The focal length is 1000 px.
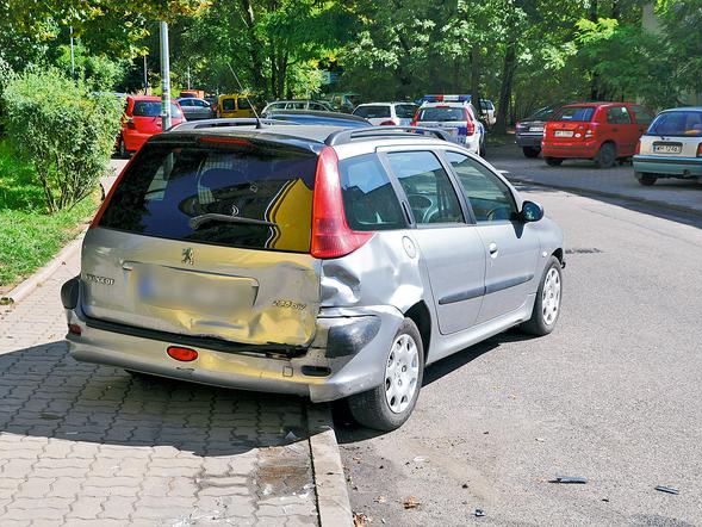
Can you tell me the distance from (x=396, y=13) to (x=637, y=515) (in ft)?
117

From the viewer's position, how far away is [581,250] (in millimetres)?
12625

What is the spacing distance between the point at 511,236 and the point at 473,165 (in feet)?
1.89

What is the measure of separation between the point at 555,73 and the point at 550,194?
2031 centimetres

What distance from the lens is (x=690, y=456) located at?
531 cm

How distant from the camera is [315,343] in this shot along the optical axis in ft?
16.7

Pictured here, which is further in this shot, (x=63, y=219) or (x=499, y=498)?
(x=63, y=219)

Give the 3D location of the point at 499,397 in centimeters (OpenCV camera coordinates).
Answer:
(95, 86, 640)

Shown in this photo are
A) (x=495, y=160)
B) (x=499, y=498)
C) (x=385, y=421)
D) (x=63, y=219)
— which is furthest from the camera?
(x=495, y=160)

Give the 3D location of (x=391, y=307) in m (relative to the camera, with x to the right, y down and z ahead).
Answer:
(0.22, 0.24, 5.44)

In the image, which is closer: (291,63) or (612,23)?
(612,23)

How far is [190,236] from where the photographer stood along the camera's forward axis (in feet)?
17.6

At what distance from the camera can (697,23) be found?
28557mm

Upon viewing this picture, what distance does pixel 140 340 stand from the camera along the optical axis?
5446 millimetres

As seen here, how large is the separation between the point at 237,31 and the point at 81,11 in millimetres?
36518

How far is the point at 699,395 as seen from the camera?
6.41 meters

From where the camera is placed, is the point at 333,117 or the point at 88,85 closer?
the point at 333,117

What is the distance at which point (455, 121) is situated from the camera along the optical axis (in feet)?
90.1

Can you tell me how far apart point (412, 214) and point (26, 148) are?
29.9 feet

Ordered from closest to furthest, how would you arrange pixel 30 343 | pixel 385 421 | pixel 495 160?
pixel 385 421, pixel 30 343, pixel 495 160

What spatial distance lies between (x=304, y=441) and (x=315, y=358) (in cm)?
46

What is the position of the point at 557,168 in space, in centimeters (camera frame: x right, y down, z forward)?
(581, -267, 2816)

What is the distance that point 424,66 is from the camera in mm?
39582
